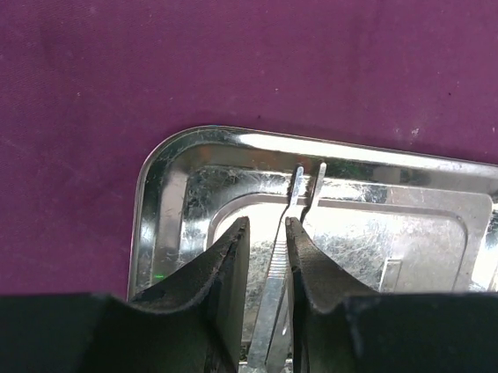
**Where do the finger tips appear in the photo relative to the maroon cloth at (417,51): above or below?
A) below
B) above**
A

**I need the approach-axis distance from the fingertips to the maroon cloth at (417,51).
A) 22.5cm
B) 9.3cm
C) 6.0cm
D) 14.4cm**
B

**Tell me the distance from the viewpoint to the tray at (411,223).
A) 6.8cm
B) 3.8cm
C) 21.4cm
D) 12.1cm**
C

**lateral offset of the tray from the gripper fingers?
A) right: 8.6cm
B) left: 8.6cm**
A

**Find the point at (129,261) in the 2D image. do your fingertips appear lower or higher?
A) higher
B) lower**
A

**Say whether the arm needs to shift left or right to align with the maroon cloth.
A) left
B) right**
B

